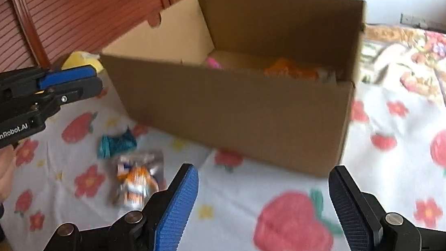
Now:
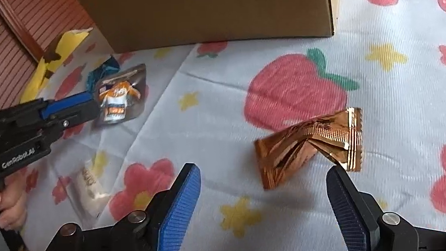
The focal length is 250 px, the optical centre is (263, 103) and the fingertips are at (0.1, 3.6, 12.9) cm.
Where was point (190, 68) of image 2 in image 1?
[208, 178]
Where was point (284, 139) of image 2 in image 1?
out of view
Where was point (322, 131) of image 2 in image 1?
out of view
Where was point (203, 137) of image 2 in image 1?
[217, 250]
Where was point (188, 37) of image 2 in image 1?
[205, 138]
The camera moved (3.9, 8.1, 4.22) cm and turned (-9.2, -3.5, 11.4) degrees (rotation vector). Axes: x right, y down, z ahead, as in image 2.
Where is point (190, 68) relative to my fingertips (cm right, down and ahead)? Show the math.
In image 1: (208, 178)
Lens distortion: too large to triangulate
Estimated depth ≈ 23.6 cm
Right of the camera ≈ -7.1 cm
Down from the camera ≈ -3.4 cm
From the fingertips = (right, down, depth) - fingertips = (-7.1, -3.4, 23.6) - (0.1, 3.6, 12.9) = (-7.2, -7.0, 10.7) cm
Between the fingers? no
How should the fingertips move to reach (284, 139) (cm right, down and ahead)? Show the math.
In image 1: out of view, so can't triangulate
Estimated depth ≈ 14.0 cm
Right of the camera = (x - centre x) * depth / focal length = (284 - 263) * 14.0 / 250 = 1.2 cm
Down from the camera = (y - centre y) * depth / focal length = (139 - 103) * 14.0 / 250 = 2.0 cm
From the fingertips = (right, down, depth) - fingertips = (1.2, 2.0, 14.0) - (0.1, 3.6, 12.9) = (1.1, -1.6, 1.1) cm
Between the fingers? maybe
